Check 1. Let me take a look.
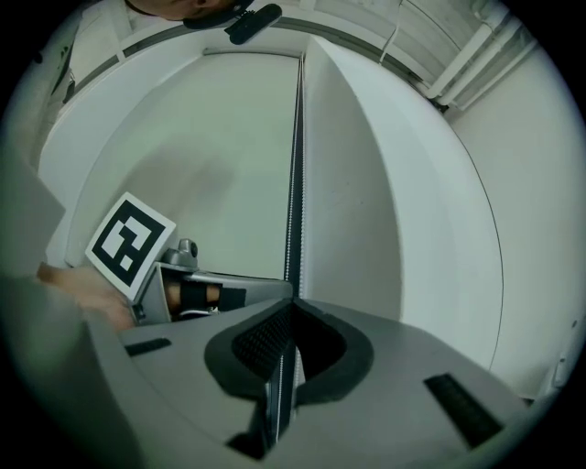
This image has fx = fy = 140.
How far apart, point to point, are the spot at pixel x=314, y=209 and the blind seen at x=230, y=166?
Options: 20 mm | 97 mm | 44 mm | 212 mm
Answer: 212 mm
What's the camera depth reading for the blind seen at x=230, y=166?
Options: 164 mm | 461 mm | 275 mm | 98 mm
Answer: 275 mm
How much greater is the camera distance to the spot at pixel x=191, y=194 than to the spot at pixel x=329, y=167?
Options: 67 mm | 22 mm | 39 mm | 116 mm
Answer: 67 mm
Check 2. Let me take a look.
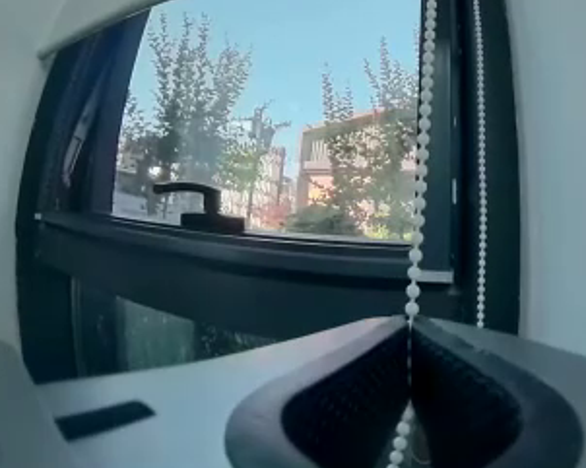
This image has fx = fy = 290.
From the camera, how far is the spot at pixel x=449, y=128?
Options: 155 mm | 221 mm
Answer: 221 mm
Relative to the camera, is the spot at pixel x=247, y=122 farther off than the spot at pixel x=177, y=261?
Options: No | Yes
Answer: Yes
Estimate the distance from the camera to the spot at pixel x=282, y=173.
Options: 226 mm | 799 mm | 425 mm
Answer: 425 mm
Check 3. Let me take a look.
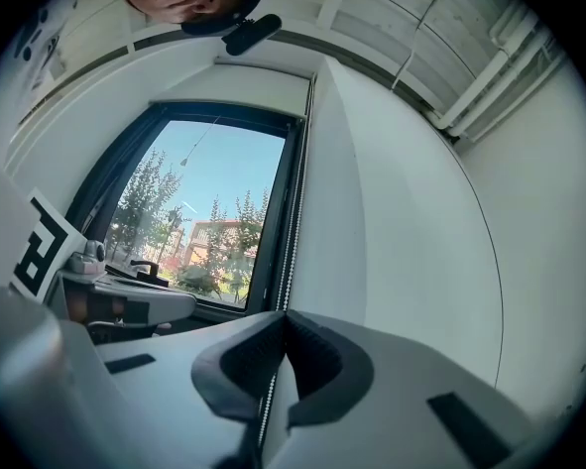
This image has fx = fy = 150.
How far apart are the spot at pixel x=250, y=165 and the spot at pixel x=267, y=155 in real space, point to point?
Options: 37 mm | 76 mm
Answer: 76 mm
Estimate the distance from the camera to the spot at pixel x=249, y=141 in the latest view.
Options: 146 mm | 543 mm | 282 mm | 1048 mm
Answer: 543 mm
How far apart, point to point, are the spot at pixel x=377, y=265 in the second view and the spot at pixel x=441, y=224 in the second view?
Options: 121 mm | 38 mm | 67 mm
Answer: 67 mm
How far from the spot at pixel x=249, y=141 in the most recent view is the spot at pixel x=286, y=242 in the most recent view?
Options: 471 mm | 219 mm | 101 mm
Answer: 471 mm
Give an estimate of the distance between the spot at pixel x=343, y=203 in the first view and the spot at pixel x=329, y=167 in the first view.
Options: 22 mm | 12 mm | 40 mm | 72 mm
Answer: 72 mm
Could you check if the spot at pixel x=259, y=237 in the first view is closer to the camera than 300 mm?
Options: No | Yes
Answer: Yes
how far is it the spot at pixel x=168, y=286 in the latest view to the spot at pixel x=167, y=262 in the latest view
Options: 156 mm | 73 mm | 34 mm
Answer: 73 mm
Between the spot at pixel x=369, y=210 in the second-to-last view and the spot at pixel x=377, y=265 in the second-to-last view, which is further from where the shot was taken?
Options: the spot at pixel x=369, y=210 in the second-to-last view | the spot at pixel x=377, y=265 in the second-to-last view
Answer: the spot at pixel x=369, y=210 in the second-to-last view
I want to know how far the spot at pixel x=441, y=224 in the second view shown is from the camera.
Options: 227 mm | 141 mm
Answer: 227 mm
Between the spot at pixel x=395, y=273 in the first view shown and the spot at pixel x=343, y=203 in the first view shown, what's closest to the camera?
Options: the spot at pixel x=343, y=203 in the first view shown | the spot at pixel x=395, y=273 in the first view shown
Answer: the spot at pixel x=395, y=273 in the first view shown
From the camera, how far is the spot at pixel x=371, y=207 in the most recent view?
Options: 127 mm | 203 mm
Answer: 127 mm
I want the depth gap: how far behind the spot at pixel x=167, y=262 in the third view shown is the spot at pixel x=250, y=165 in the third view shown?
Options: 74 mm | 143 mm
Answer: 143 mm
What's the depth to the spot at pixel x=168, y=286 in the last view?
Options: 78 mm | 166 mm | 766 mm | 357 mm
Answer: 357 mm
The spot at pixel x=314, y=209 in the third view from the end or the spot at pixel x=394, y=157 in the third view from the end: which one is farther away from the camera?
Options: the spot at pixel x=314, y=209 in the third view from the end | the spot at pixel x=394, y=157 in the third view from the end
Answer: the spot at pixel x=314, y=209 in the third view from the end
